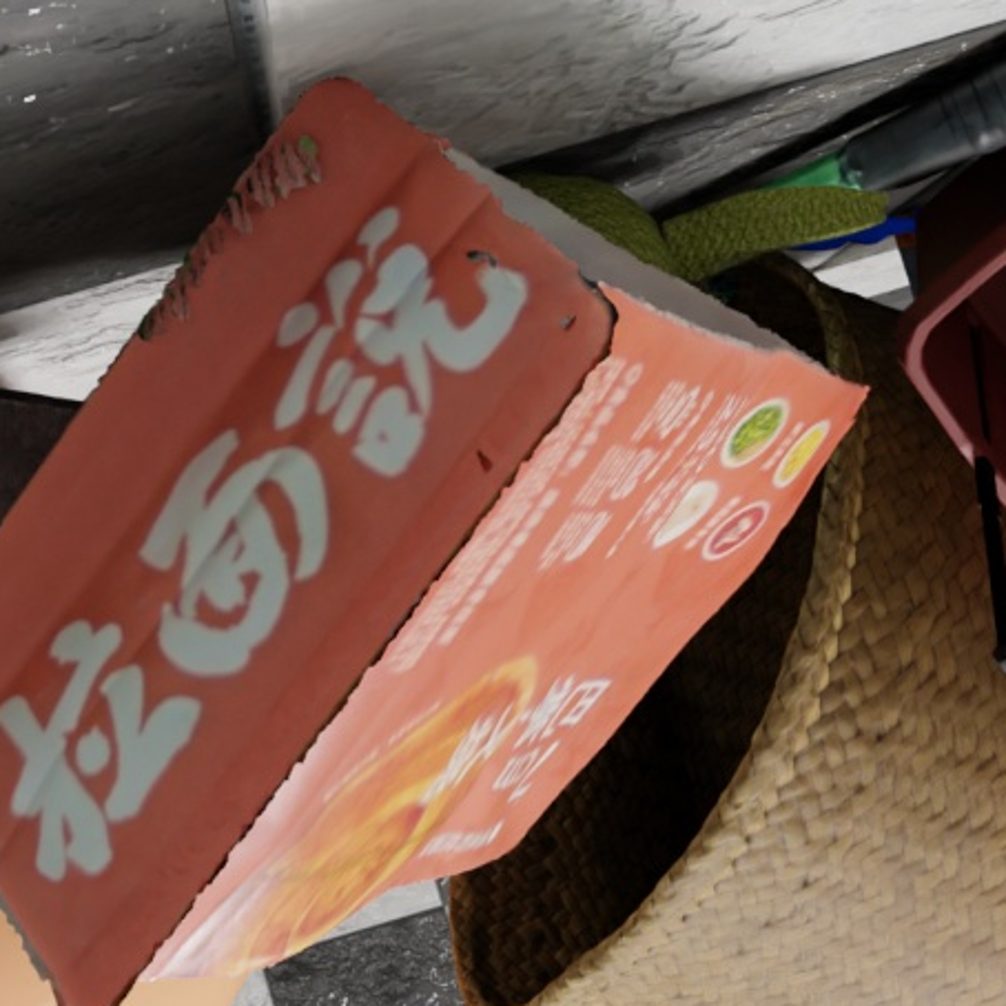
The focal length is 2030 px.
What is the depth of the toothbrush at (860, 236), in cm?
77.8
